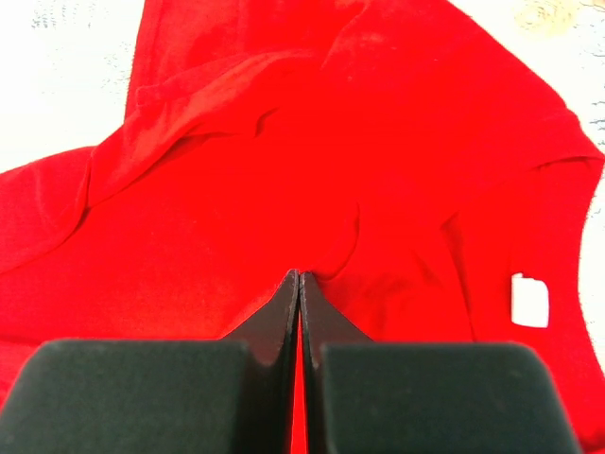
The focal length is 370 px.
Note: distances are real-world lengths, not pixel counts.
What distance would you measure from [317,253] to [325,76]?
113 mm

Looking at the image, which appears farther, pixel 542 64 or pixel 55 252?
pixel 55 252

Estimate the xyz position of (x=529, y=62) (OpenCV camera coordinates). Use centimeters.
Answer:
(12.8, -9.5, 20.7)

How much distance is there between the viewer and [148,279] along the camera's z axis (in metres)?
0.310

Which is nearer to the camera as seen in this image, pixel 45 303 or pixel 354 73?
pixel 354 73

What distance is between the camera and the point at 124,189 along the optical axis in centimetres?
31.4

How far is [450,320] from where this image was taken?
0.715 ft

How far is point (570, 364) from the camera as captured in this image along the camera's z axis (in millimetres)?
196

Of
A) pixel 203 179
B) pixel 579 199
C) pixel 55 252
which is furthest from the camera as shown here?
pixel 55 252

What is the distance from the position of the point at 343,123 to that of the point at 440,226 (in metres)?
0.089

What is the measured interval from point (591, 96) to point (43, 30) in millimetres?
449

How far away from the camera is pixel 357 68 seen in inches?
8.58

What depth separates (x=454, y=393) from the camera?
1.22 inches

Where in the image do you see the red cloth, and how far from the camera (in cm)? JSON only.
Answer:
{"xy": [295, 227], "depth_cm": 25.8}

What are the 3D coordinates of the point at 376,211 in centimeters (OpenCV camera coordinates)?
(4.6, -1.2, 23.1)

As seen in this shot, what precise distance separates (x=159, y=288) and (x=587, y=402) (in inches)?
11.58

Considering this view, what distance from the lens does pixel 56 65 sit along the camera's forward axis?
0.348 metres

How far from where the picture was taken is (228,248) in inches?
11.02
